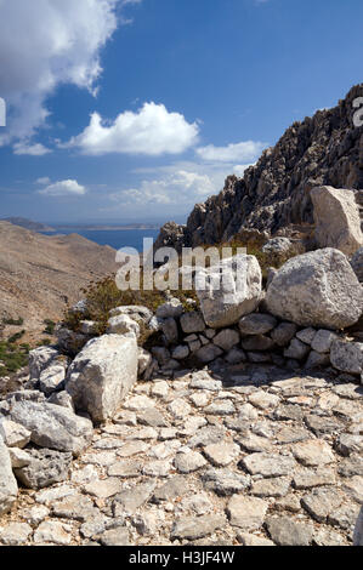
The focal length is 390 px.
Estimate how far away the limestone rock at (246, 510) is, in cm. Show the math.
Opposite edges: (226, 509), (267, 509)
Actual span ≈ 34.8 cm
Span in pixels = 267 - 226 = 41 px
Depth = focal length × actual span / span in pixels = 390 × 34.8 / 41 = 331.0 cm
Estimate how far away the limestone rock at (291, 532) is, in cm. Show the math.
Opposite edges: (266, 530), (312, 530)
Actual span ≈ 35.2 cm
Span in pixels = 312 - 266 = 46 px
Depth = focal length × actual span / span in pixels = 390 × 35.2 / 46 = 298.4 cm
